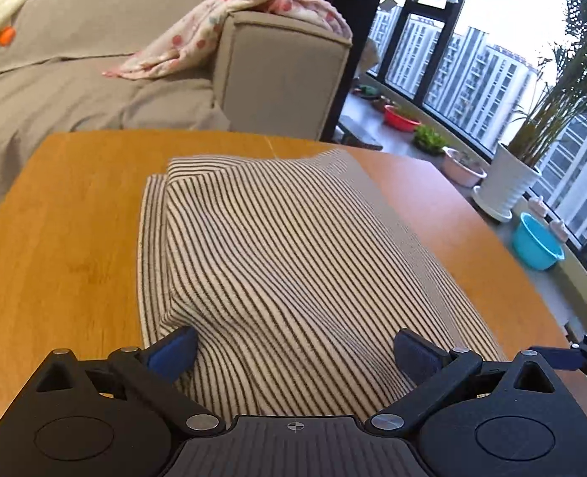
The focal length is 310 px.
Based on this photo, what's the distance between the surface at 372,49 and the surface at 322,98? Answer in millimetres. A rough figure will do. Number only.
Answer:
1051
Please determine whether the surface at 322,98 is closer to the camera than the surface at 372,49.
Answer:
Yes.
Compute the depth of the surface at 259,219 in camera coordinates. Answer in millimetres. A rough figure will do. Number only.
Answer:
164
